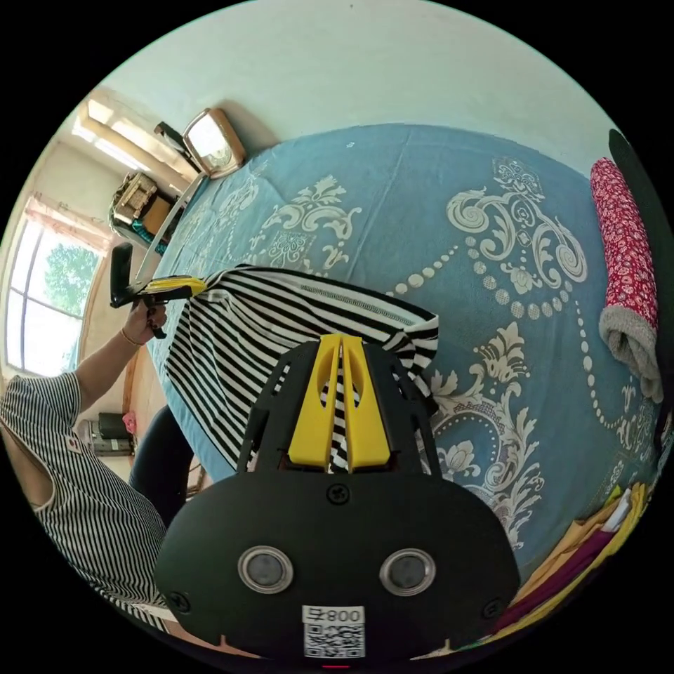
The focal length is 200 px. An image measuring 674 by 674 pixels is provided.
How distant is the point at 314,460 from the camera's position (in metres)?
0.058

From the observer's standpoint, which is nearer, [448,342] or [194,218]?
[448,342]

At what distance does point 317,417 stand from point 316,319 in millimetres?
140

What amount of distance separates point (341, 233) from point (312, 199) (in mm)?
104

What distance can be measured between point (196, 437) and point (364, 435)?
1.146 ft

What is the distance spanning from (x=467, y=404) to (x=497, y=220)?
0.645 ft

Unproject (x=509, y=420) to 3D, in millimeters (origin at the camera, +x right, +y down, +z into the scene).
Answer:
(143, 67, 120)

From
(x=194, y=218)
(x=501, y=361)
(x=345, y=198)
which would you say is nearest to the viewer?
(x=501, y=361)

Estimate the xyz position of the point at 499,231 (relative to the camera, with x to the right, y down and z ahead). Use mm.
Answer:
(170, -117, 147)

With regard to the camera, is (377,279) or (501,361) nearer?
(501,361)

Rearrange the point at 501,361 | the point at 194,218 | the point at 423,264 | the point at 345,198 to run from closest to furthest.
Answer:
the point at 501,361
the point at 423,264
the point at 345,198
the point at 194,218

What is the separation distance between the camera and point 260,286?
234 mm

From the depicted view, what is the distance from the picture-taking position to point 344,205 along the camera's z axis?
23.3 cm

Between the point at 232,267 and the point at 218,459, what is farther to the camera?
the point at 232,267

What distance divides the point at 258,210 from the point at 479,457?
48.8 cm

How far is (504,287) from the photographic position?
141 millimetres

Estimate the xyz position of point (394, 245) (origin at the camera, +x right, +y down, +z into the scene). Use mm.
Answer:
(60, -104, 194)

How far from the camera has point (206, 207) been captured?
1.523ft

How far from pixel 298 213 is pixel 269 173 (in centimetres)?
22.4

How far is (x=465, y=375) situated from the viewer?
14.4 centimetres

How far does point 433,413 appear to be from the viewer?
0.140m

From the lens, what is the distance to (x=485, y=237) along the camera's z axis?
0.153 meters

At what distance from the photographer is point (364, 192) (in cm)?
22.5
